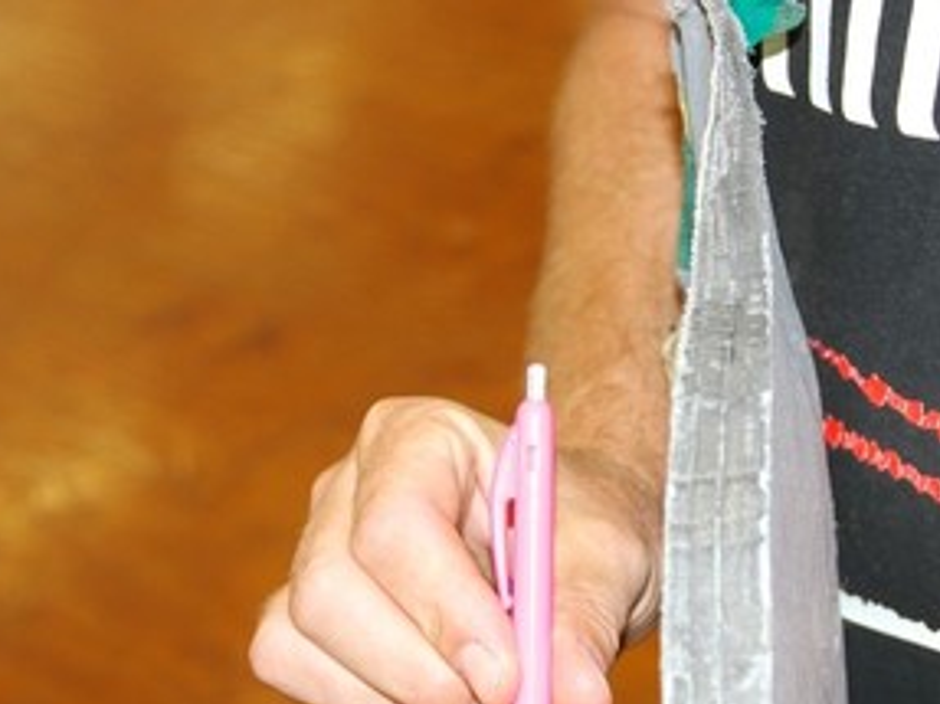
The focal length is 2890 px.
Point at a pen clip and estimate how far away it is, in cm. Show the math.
Position in the image: (506, 515)
Edges: (502, 604), (512, 427)
Apparent span = √((512 - 502)² + (604 - 427)²) = 177 px
Actual span ≈ 4.2 cm
Distance = focal length · actual span / apparent span = 2890 · 4.2 / 177 = 68.6 cm
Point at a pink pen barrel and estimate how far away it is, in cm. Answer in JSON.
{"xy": [532, 577], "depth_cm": 66.5}
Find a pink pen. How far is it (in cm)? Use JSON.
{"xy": [528, 620], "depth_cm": 66.4}
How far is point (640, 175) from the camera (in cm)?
86.4
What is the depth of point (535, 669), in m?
0.661
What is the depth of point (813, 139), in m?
0.719
